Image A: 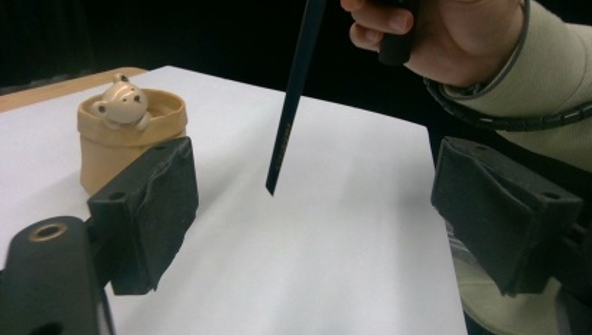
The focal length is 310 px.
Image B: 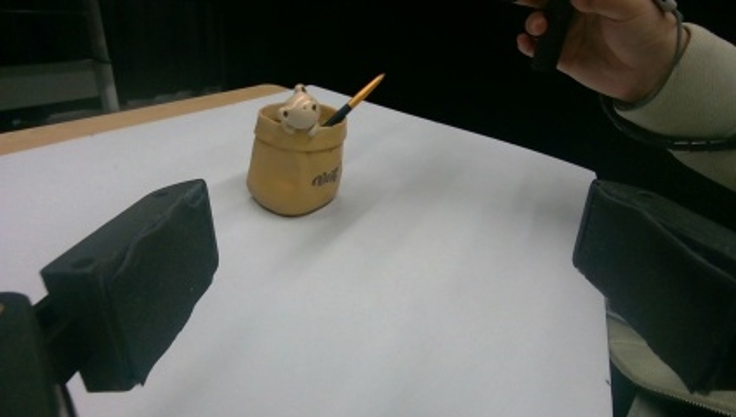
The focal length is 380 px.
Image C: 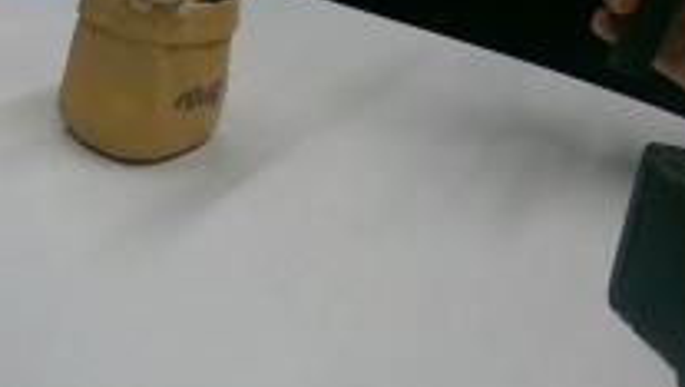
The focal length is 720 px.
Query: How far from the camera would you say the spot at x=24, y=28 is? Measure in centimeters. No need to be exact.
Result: That's 44 centimeters.
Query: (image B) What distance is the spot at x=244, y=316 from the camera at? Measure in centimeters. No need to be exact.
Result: Approximately 23 centimeters.
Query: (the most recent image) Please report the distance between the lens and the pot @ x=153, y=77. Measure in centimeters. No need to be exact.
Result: Somewhere near 32 centimeters.
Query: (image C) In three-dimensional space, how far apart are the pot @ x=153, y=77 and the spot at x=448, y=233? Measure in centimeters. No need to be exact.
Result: That's roughly 16 centimeters.
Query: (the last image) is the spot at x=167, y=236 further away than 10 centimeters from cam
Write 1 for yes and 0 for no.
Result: 1
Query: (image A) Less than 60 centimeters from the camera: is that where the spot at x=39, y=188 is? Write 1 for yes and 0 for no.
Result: 1
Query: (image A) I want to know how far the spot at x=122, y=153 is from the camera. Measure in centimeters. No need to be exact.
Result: 22 centimeters or so.
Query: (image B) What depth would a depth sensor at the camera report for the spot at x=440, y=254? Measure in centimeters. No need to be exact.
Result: 31 centimeters from the camera.
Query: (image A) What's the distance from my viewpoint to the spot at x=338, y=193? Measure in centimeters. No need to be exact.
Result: The camera is 31 centimeters from the spot at x=338, y=193.
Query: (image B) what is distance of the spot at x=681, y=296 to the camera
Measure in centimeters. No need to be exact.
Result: Maybe 6 centimeters.
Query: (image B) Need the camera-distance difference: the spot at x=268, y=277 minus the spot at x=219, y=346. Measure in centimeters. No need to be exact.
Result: The spot at x=268, y=277 is 5 centimeters farther back.
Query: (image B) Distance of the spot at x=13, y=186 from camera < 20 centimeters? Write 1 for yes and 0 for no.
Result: 0
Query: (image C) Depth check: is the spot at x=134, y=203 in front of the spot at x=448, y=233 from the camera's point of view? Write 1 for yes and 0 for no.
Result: 1
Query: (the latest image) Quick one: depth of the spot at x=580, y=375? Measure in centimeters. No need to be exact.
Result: 29 centimeters from the camera.
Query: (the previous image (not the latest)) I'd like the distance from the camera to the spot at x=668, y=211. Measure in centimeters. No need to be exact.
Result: I'd say 7 centimeters.
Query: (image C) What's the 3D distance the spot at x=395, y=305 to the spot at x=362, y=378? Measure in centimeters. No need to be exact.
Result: I'd say 5 centimeters.
